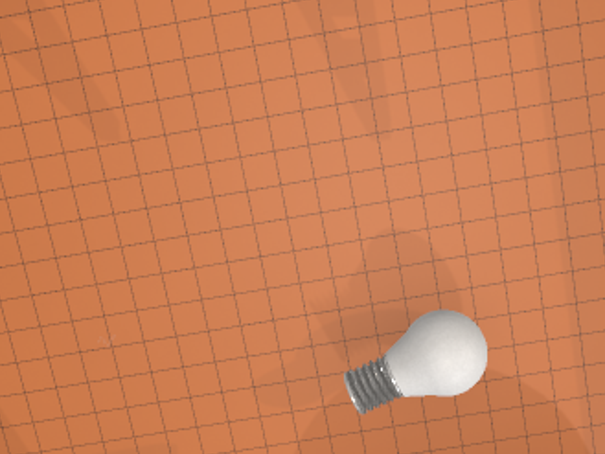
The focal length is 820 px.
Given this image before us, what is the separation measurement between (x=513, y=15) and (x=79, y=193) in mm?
117

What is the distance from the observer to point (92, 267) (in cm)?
21.7

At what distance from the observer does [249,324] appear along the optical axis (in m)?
0.217

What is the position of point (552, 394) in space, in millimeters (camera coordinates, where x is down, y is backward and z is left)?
(45, -216, -67)

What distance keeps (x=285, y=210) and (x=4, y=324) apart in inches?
3.20

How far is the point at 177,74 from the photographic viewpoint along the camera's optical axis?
0.205 m

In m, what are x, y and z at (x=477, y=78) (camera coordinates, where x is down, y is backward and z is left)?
(-0.037, -0.201, -0.043)

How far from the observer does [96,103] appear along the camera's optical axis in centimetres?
20.8

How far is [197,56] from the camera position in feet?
0.669

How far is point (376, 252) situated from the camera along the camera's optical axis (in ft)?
0.693

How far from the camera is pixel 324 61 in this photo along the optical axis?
0.663 feet

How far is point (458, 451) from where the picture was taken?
221 mm
